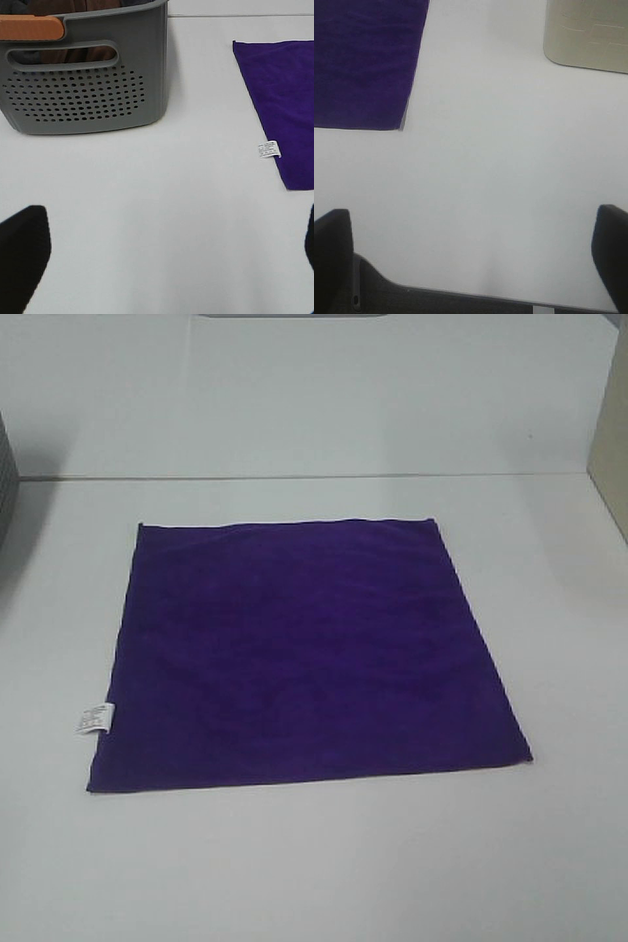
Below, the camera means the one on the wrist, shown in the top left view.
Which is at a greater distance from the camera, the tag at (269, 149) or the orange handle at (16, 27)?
tag

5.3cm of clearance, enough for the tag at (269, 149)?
Yes.

